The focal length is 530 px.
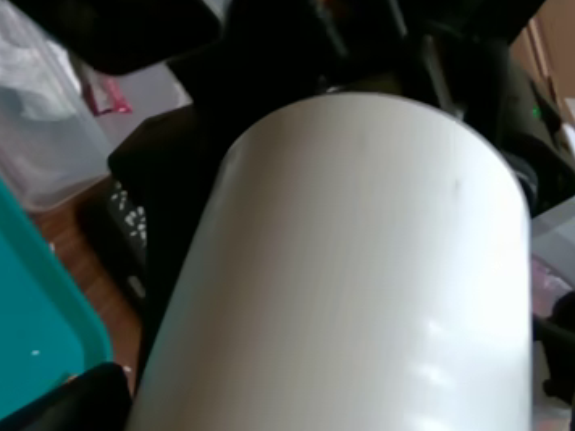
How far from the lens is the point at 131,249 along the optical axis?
48.7 centimetres

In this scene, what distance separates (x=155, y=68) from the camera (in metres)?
0.638

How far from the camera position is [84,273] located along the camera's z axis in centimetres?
47.5

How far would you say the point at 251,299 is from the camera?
79 millimetres

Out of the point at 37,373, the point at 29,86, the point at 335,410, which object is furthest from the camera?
the point at 29,86

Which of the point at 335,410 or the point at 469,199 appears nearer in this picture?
the point at 335,410

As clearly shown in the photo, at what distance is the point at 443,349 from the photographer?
74 millimetres

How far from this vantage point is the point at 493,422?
7.4 cm

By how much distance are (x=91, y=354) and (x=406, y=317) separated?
1.389 ft

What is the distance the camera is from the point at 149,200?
0.452ft

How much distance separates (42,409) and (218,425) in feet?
0.088

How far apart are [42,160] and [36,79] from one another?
6.5 centimetres

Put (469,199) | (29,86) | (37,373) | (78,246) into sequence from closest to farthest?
(469,199), (37,373), (29,86), (78,246)

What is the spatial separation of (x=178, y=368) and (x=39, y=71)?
432mm

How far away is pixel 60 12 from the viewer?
125 mm

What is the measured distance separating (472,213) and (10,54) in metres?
0.448

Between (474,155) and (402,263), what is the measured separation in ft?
0.102

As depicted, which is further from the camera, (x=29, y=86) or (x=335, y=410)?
(x=29, y=86)

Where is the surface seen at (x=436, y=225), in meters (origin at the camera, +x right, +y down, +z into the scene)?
(0.025, 0.002, 0.085)

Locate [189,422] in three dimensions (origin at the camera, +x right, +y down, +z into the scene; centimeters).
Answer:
(-1.3, 2.7, 7.2)

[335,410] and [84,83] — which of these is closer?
[335,410]

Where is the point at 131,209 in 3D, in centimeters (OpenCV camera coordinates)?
(-14.4, -0.6, 51.4)

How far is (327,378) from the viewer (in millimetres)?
70
